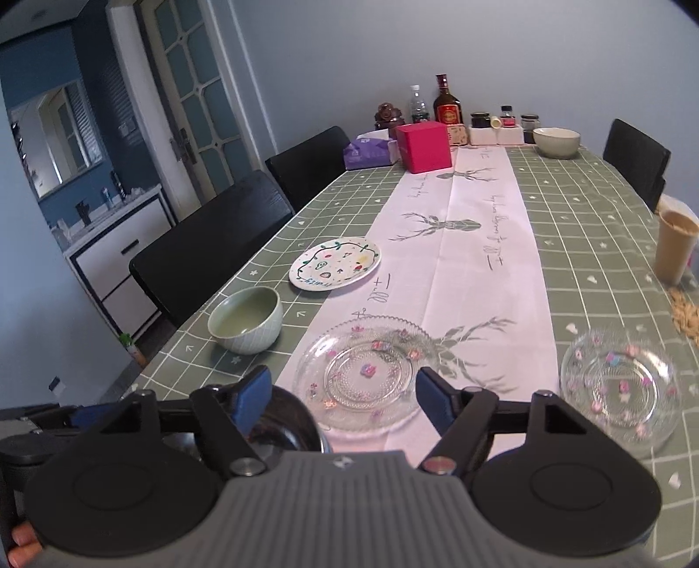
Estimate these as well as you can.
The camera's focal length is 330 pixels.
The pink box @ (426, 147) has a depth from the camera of 30.0 inches.
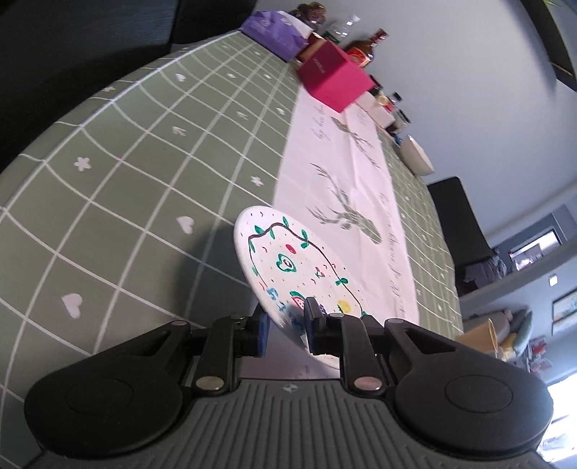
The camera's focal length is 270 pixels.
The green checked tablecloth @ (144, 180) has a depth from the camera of 7.5 inches.
